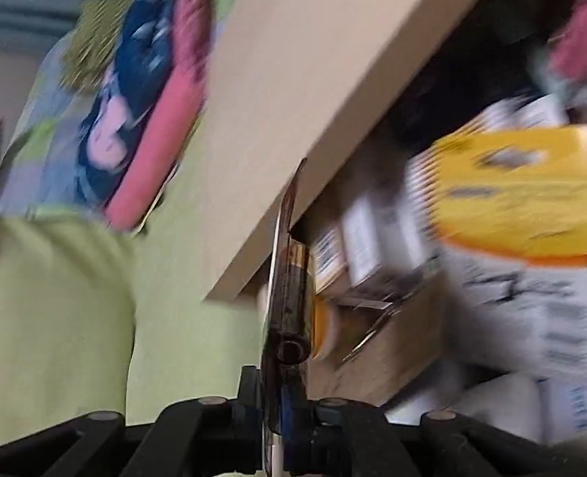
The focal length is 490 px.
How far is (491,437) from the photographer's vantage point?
0.081m

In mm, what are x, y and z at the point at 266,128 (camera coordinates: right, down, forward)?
(-21, -86, 385)

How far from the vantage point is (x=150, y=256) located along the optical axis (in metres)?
1.128

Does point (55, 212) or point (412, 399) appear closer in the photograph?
point (412, 399)

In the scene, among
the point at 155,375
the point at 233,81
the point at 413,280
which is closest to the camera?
the point at 413,280

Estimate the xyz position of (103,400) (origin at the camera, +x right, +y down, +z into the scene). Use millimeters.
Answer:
(-427, 361, 1033)

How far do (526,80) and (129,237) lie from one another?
3.761ft

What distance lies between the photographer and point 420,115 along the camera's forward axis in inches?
12.91

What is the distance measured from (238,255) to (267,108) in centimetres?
12.0

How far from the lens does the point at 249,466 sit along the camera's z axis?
93 millimetres

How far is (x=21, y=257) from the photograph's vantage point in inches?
44.57

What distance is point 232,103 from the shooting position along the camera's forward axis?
19.80 inches

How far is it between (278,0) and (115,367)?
934 millimetres

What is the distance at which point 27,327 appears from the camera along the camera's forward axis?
1048mm

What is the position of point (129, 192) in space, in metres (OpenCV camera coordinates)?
(-0.354, -0.104, 1.054)

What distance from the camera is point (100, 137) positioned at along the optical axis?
0.988 metres

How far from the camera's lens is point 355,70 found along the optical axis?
26.8 cm

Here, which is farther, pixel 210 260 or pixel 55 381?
pixel 55 381

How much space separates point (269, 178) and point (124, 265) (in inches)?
38.25

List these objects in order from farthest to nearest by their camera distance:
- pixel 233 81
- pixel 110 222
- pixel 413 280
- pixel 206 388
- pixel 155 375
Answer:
pixel 110 222 → pixel 155 375 → pixel 206 388 → pixel 233 81 → pixel 413 280

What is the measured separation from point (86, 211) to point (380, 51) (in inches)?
43.35

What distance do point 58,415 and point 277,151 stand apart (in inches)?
35.94

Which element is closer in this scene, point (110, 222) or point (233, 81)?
point (233, 81)
